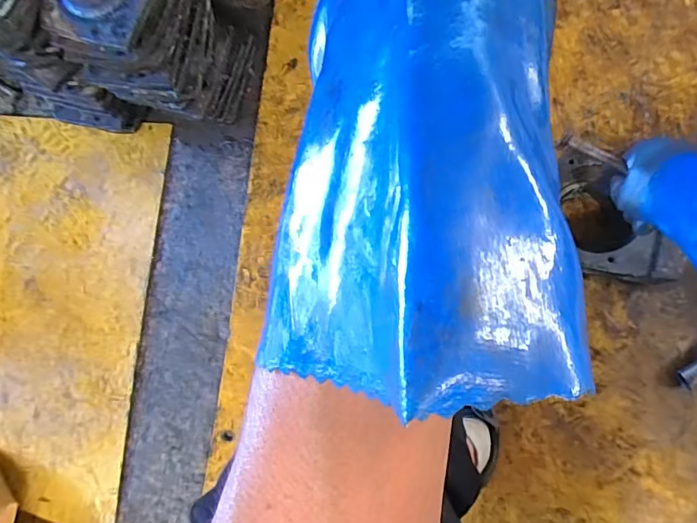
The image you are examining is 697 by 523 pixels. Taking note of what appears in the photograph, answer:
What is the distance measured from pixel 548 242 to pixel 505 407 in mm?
636

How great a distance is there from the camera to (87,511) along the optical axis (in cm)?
76.0

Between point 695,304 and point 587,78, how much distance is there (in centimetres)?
36.9

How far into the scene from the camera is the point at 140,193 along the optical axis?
2.738 feet

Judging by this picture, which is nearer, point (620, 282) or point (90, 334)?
point (620, 282)

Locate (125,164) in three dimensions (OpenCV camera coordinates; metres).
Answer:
(-0.367, -0.160, 0.841)

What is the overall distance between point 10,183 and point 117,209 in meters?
0.194

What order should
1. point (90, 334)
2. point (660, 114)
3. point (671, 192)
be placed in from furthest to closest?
1. point (90, 334)
2. point (660, 114)
3. point (671, 192)

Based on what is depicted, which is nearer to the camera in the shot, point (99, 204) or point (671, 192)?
point (671, 192)

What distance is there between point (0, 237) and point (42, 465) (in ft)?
1.234

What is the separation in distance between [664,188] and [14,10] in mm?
742

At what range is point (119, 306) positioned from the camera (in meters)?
0.802

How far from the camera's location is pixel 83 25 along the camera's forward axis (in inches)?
23.77

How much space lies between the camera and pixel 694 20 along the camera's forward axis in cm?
68.3

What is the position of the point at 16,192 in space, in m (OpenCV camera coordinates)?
(-0.555, -0.112, 0.864)

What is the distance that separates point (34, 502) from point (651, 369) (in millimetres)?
945

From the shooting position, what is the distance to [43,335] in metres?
0.822

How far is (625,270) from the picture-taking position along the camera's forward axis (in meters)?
0.592

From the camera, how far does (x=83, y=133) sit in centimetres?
86.2

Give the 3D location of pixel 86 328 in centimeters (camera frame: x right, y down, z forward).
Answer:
(-42.0, 11.2, 80.9)

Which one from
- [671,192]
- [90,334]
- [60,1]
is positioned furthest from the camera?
[90,334]

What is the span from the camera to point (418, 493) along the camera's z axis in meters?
0.148

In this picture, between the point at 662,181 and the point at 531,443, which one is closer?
the point at 662,181
